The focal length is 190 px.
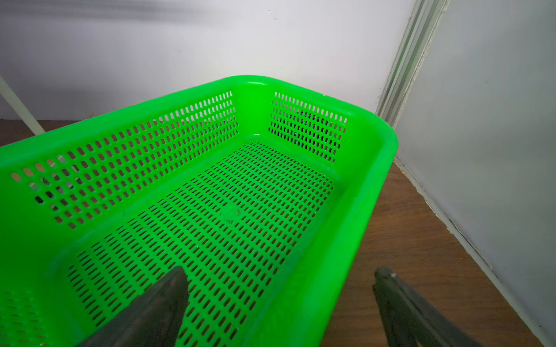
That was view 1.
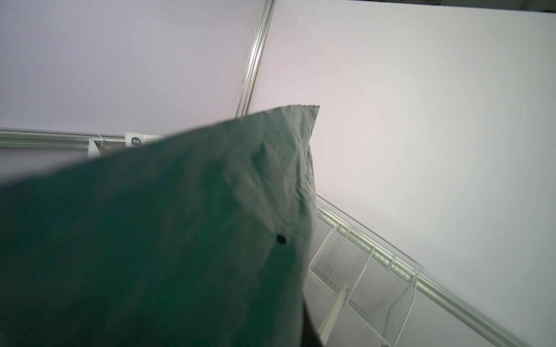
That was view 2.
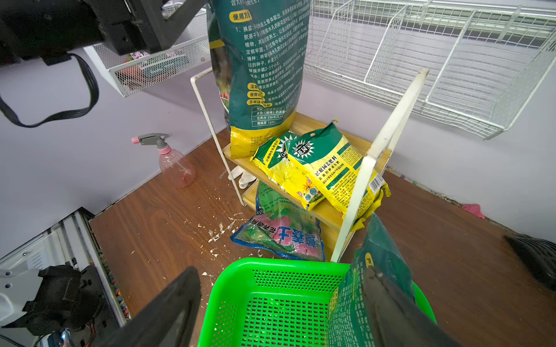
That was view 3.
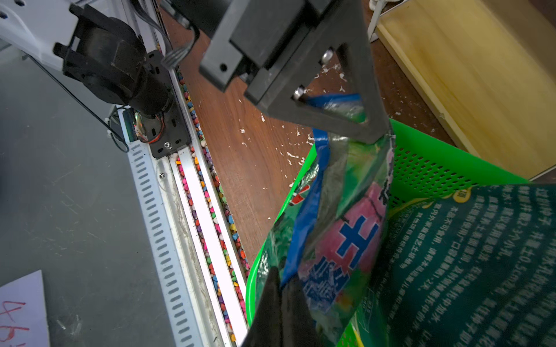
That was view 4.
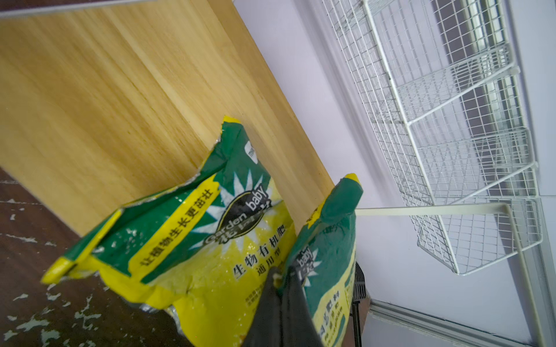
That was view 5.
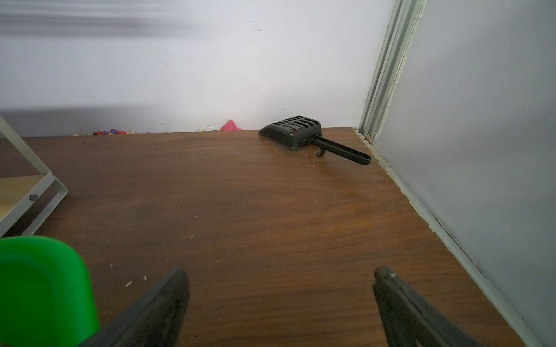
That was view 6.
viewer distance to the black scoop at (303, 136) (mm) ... 372
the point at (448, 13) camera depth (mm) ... 309
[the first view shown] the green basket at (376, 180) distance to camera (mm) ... 170
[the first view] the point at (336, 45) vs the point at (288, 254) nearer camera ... point at (288, 254)
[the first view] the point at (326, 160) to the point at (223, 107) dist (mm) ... 175
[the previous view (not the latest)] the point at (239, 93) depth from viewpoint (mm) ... 180
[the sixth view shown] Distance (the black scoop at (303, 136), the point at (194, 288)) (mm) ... 278
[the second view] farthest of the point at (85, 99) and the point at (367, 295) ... point at (367, 295)
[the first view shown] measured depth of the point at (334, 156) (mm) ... 290
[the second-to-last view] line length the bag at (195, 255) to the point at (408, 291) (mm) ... 692
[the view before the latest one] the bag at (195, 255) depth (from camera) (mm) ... 97
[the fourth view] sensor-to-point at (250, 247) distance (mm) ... 303
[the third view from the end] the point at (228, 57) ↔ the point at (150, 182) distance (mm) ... 338
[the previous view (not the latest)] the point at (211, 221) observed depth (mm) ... 96
